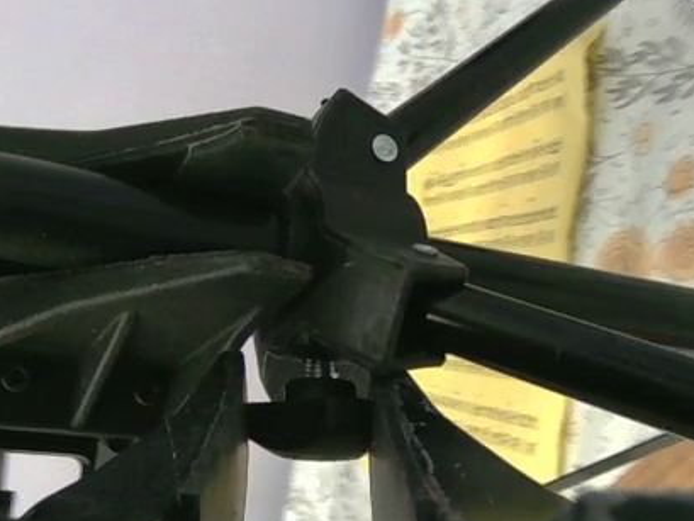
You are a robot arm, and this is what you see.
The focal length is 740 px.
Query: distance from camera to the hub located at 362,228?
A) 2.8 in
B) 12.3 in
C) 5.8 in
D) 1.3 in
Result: C) 5.8 in
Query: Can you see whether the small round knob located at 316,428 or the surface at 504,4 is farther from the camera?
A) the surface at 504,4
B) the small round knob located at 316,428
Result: A) the surface at 504,4
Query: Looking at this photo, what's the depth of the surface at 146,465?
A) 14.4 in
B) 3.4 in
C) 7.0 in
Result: B) 3.4 in
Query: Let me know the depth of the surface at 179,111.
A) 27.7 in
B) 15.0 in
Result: A) 27.7 in
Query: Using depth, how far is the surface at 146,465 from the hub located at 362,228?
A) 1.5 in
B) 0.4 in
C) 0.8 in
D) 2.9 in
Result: D) 2.9 in
